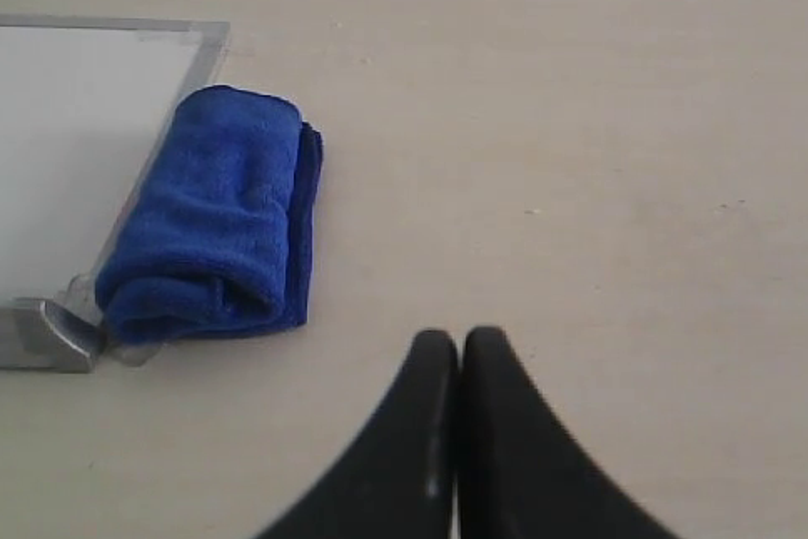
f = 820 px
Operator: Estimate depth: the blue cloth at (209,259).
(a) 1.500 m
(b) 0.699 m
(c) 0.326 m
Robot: c
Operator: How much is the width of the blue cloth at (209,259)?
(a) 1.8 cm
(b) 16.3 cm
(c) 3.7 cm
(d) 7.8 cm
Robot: d
